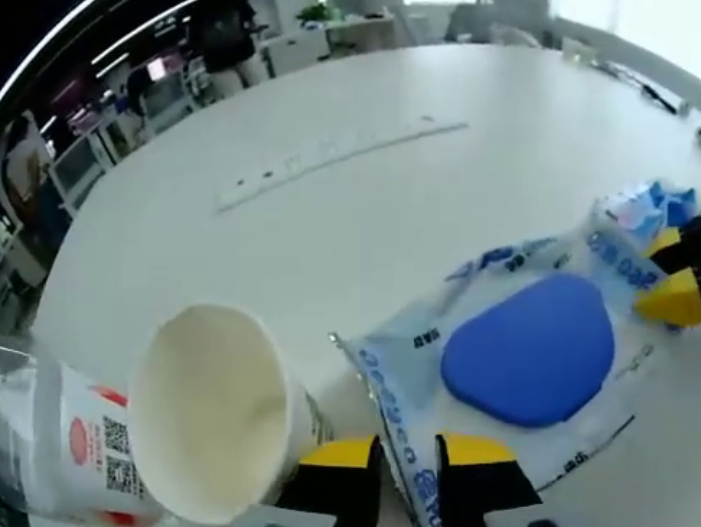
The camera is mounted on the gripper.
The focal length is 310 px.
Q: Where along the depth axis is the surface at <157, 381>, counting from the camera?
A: 94 mm
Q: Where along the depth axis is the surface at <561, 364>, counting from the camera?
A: 121 mm
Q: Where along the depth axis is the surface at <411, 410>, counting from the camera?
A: 128 mm
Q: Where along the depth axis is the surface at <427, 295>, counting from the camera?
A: 172 mm
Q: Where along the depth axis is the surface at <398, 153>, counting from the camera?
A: 295 mm
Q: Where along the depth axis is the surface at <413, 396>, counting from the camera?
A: 132 mm
